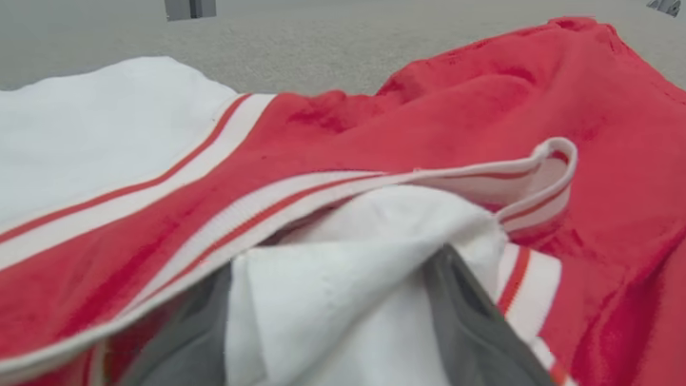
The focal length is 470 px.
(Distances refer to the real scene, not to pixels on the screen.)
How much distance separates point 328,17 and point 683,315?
0.950 feet

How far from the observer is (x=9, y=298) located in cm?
11.9

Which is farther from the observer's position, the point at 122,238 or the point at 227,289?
the point at 122,238

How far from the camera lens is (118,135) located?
0.185 meters

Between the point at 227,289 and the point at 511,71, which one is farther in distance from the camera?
the point at 511,71

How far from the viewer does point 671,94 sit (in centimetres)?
26.9

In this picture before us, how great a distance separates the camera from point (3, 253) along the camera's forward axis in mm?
129

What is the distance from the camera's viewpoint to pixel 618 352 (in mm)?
126

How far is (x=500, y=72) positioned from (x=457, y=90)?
2.24 inches

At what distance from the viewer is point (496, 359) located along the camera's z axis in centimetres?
7.2

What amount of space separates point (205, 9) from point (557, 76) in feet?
1.648

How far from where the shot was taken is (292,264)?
0.094 m

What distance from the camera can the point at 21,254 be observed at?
0.129 metres

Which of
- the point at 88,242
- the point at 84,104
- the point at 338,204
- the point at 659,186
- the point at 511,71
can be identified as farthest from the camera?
the point at 511,71

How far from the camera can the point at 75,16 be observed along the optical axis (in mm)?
543

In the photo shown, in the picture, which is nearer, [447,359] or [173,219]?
[447,359]

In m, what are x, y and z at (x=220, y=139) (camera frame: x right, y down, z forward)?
(-0.047, -0.020, 0.183)

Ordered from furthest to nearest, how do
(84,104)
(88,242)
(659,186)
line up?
1. (84,104)
2. (659,186)
3. (88,242)

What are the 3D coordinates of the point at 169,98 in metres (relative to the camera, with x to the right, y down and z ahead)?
(-0.073, -0.040, 0.202)

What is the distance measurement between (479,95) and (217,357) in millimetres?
168

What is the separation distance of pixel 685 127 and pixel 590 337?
6.00 inches

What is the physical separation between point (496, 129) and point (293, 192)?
119mm

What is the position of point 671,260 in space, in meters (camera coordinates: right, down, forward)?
(0.108, 0.022, 0.149)
